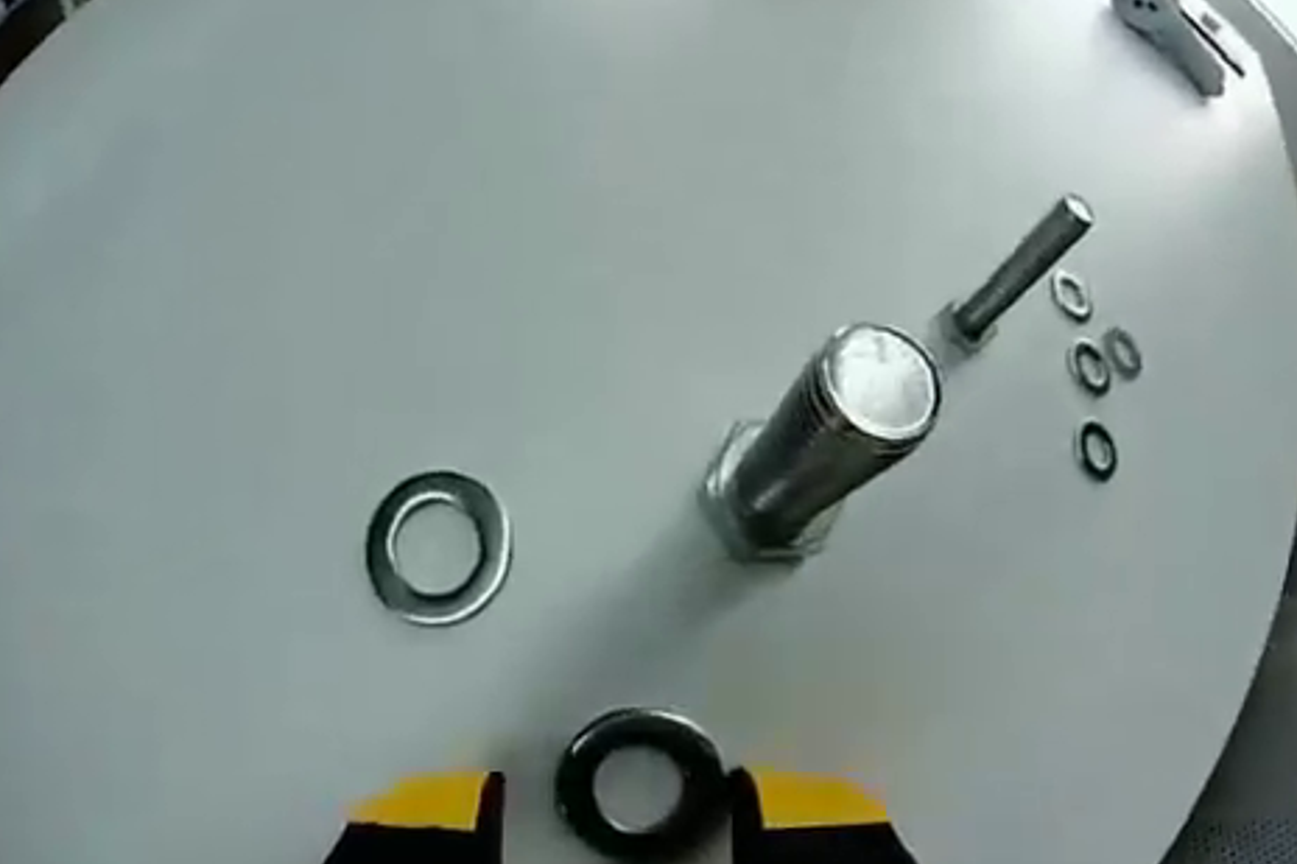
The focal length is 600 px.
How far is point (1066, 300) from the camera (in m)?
0.149
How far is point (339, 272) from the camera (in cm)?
15.4
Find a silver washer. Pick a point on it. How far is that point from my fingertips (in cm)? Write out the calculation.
Where the fingertips would meet: at (595, 741), depth ~ 12.4 cm
Silver washer: at (440, 487), depth ~ 14.0 cm
Forward = object depth - fingertip depth = 14.0 - 12.4 = 1.6 cm
Right of the fingertips ~ -3.8 cm
Down from the fingertips ~ -5.6 cm
Straight-line distance = sqrt(forward**2 + right**2 + down**2) = sqrt(1.6**2 + (-3.8)**2 + (-5.6)**2) = 7.0 cm
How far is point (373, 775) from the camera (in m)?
0.126
